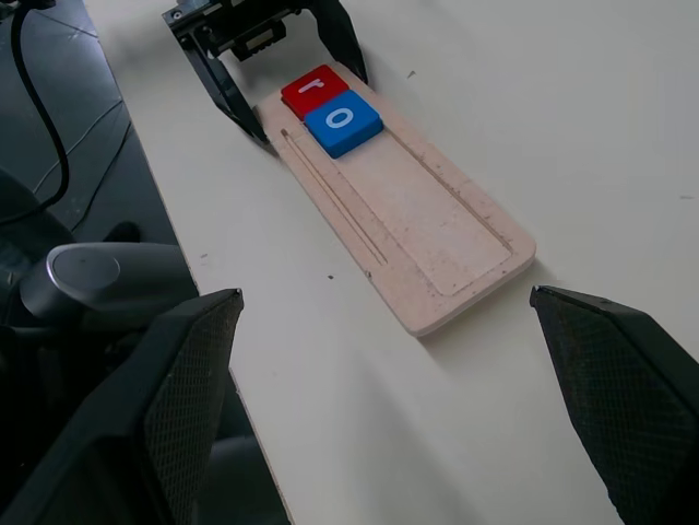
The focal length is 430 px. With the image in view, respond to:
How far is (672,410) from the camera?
6.0cm

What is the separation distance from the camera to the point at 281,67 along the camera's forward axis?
27.6 cm

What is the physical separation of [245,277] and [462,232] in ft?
0.349

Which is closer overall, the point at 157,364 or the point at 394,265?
the point at 157,364

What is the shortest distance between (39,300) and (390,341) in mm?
339

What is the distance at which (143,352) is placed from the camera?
6.8cm

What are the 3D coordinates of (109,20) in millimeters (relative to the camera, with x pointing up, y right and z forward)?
(206, -197, 359)

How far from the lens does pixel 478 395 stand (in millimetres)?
164

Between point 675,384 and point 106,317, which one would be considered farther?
point 106,317

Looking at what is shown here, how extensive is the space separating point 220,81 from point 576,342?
0.732 feet

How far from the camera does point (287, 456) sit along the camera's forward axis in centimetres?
17.2

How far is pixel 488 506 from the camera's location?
0.482 feet

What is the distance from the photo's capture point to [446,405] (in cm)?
16.6

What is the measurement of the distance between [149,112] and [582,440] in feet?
1.005

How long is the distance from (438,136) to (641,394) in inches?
7.02

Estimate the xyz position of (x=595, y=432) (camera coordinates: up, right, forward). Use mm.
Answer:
(-31, 46, 78)

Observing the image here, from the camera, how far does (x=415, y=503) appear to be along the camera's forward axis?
15.4 centimetres

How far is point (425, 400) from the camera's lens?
0.553ft

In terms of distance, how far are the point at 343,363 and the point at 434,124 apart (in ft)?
0.433

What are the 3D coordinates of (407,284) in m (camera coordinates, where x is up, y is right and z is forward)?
(-0.009, 0.028, 0.190)

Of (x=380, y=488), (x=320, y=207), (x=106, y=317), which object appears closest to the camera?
(x=380, y=488)

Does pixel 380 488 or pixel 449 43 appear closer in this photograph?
pixel 380 488

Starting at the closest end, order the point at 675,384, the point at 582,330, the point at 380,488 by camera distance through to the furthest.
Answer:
1. the point at 675,384
2. the point at 582,330
3. the point at 380,488
